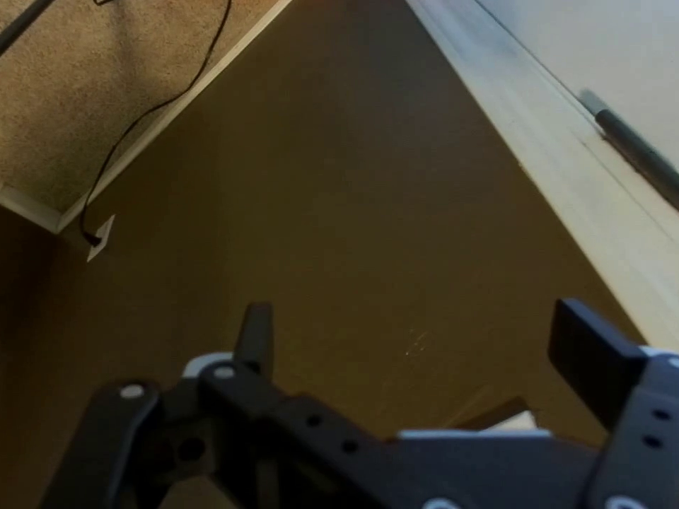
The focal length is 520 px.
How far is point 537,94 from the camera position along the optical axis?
0.47 metres

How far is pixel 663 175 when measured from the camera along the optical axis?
1.098ft

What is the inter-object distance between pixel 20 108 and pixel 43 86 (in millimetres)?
100

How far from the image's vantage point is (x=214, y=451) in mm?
115

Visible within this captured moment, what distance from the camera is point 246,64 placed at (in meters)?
1.14

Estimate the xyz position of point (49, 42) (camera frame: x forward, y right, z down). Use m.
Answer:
(1.244, -0.709, -0.521)

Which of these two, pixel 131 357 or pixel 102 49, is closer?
pixel 131 357

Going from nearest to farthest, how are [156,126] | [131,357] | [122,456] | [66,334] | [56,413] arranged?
[122,456]
[131,357]
[56,413]
[66,334]
[156,126]

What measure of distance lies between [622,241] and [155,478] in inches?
12.44

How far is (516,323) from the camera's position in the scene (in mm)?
358

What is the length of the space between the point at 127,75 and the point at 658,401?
1448 mm

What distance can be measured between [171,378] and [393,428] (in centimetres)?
35.3

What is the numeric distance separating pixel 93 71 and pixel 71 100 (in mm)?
112

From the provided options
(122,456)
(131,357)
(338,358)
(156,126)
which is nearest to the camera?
(122,456)

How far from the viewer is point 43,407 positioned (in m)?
0.86

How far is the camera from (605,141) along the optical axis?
0.39m

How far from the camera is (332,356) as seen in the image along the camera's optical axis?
1.504 ft

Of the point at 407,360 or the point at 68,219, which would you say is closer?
the point at 407,360

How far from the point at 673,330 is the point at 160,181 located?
1.03m

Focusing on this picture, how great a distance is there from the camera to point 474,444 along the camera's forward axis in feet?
0.31

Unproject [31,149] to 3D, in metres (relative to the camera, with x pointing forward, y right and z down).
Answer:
(1.424, -0.866, -0.296)

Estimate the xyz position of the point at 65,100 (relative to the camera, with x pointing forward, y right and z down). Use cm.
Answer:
(134.4, -72.5, -40.7)
